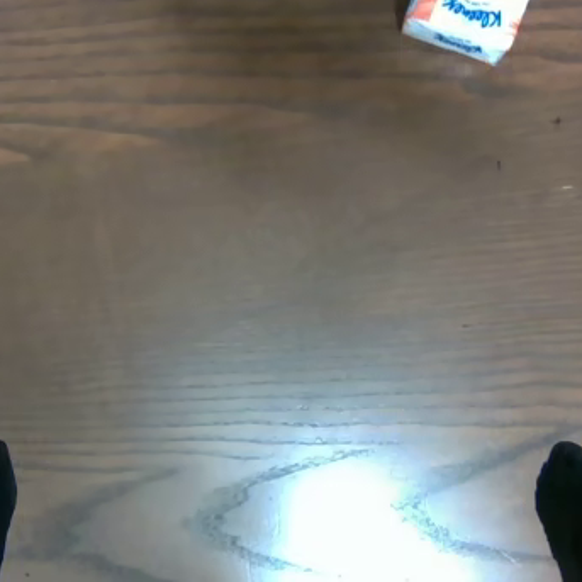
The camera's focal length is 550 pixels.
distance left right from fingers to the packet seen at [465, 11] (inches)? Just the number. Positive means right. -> 3.7
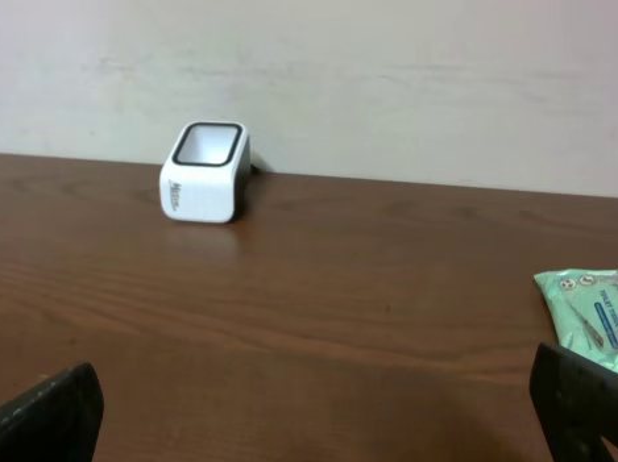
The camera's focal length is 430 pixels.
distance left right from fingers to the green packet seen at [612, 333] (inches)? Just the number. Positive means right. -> 8.8
